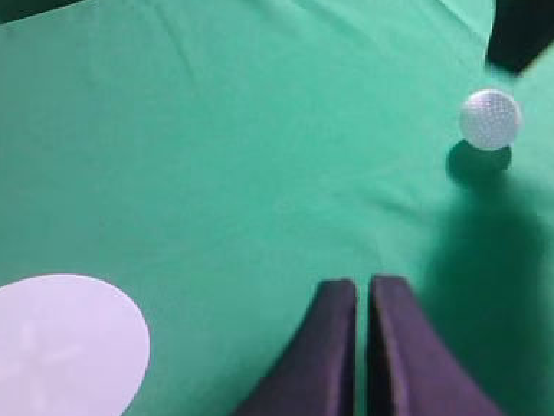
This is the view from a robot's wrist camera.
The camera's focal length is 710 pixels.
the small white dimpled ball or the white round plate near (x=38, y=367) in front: the white round plate
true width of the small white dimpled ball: 0.038 meters
